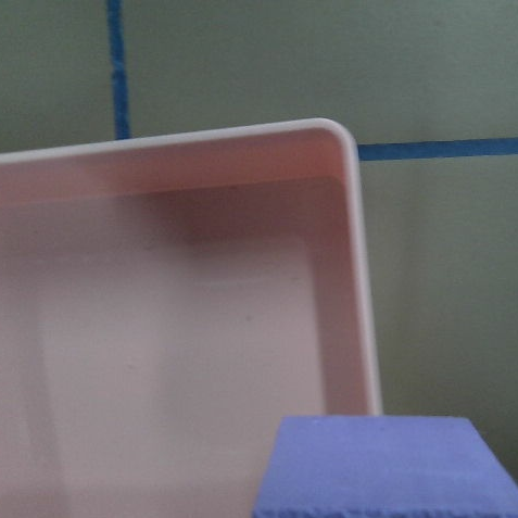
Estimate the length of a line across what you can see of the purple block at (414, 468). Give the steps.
Actual size: about 5.4 cm
Endpoints: (268, 468), (503, 468)
Size in pixels = 503 - 268 = 235 px
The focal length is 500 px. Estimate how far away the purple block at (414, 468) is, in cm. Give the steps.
Distance = focal length * actual size / size in pixels = 500 * 5.4 / 235 = 11.5 cm
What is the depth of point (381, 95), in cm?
30.9
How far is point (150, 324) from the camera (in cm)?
32.8
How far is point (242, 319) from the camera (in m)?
0.322
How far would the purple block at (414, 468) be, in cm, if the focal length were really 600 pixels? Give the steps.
Distance = focal length * actual size / size in pixels = 600 * 5.4 / 235 = 13.8 cm
